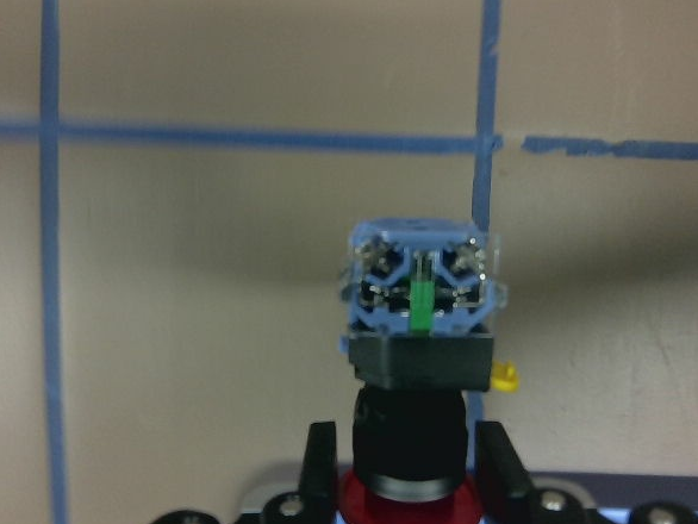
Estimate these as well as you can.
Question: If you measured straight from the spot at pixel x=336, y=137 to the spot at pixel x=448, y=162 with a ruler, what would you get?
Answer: 6.7 cm

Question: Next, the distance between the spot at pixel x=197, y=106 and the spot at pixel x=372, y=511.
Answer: 25.7 cm

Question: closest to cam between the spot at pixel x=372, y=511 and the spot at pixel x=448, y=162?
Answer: the spot at pixel x=372, y=511

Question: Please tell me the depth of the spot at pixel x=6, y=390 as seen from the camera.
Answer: 33.3 cm

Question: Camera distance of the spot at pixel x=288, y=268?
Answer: 32.5 cm

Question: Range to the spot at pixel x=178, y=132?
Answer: 32.2 cm

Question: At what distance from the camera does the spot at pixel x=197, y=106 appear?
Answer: 32.1 cm

